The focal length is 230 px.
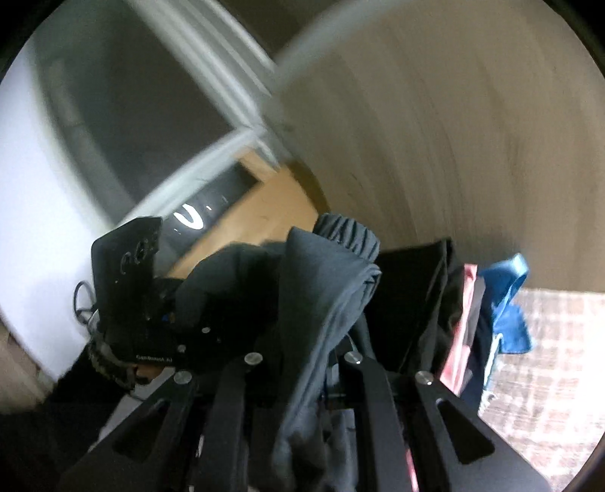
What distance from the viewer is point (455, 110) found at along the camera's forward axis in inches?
7.39

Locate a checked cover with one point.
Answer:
[548,359]

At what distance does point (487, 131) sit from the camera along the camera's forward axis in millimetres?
173

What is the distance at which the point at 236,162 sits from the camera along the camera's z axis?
0.475 m

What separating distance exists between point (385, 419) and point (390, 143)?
320 mm

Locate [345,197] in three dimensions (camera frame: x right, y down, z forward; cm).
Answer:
(7.4, -10.0, 40.4)

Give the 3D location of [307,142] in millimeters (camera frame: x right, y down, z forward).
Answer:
(7, -201, 391)

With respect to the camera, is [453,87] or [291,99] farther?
[291,99]

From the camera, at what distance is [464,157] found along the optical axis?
0.701 feet

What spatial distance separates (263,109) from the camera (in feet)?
1.378

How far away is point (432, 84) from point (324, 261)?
26.0 cm

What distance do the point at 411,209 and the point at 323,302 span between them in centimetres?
29.2

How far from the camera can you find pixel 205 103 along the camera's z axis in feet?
1.473

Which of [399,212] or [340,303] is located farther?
[399,212]

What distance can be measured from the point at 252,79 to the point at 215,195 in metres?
0.270

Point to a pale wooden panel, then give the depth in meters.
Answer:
(454, 132), 0.206 meters

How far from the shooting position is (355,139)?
31.8 centimetres

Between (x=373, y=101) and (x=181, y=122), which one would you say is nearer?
(x=373, y=101)

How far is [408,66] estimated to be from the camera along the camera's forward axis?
7.48 inches
